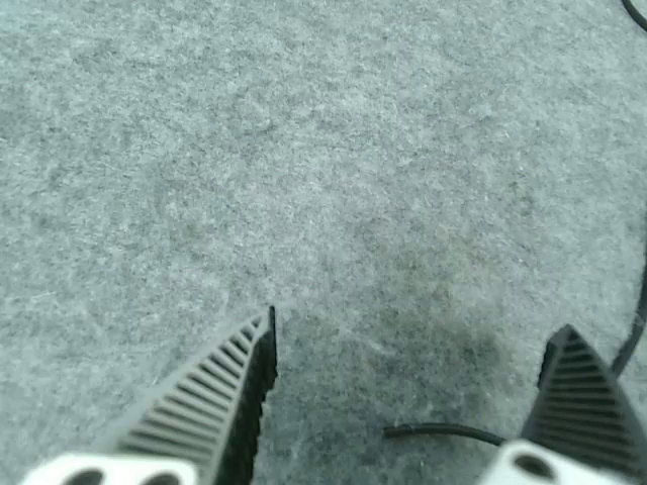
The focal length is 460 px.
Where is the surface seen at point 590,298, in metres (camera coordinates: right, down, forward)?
(0.118, 0.024, 0.200)

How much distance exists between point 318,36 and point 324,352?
0.146 m

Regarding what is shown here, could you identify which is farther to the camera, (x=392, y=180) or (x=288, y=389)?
(x=392, y=180)

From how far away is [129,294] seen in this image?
0.155 meters

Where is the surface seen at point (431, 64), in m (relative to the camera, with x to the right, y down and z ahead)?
(0.054, -0.089, 0.226)

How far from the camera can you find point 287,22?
0.701ft

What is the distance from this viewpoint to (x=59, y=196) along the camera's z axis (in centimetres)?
16.1

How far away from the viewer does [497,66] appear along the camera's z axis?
9.36 inches

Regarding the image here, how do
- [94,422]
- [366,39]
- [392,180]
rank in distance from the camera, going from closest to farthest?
[94,422] → [392,180] → [366,39]

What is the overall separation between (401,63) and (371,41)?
18 millimetres

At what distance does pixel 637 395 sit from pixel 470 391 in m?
0.078

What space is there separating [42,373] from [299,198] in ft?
0.344

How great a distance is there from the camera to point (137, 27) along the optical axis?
0.194 meters

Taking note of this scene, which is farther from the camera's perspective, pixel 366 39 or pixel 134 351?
pixel 366 39

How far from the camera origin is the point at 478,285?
0.188 meters

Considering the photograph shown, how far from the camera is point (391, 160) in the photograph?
0.199 metres

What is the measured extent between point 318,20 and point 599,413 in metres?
0.200

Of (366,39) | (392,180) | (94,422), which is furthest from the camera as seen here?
(366,39)

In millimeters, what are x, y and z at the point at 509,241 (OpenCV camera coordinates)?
(82, -1, 199)

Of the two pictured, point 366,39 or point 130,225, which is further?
point 366,39

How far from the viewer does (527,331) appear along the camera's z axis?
0.186 m

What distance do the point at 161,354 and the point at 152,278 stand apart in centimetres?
2.6

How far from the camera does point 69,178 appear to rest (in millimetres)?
164
